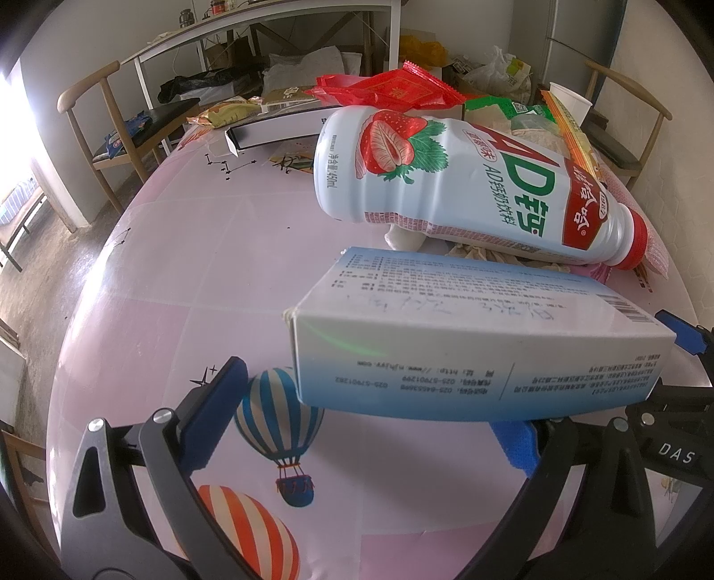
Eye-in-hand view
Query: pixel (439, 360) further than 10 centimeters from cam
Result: no
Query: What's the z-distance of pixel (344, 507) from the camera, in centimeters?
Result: 8.5 centimeters
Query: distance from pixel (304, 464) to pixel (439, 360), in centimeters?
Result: 7.8 centimeters
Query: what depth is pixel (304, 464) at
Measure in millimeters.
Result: 96 millimeters
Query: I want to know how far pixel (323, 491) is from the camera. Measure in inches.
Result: 3.5 inches
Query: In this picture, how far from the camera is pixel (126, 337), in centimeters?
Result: 12.5 centimeters
